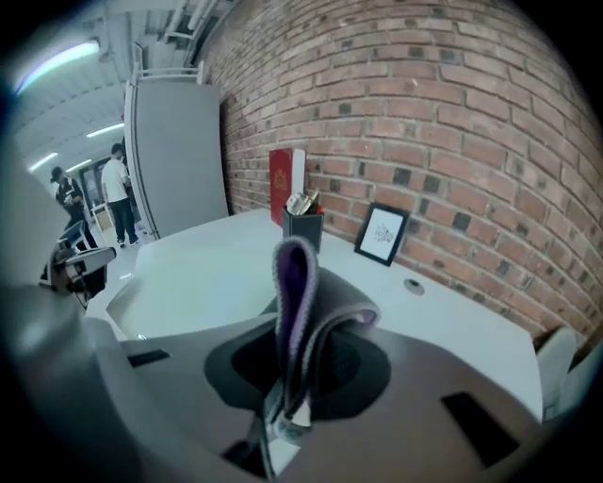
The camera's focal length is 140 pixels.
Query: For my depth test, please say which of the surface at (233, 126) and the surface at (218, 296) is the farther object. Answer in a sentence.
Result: The more distant is the surface at (233, 126).
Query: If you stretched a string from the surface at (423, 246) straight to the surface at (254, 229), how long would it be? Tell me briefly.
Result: About 21.9 inches.
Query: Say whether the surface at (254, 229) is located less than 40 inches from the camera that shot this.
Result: yes
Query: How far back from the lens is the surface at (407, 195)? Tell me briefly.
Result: Roughly 12.4 inches from the viewpoint.
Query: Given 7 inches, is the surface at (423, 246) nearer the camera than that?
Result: no
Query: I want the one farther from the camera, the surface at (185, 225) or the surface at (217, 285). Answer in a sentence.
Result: The surface at (185, 225) is deeper.
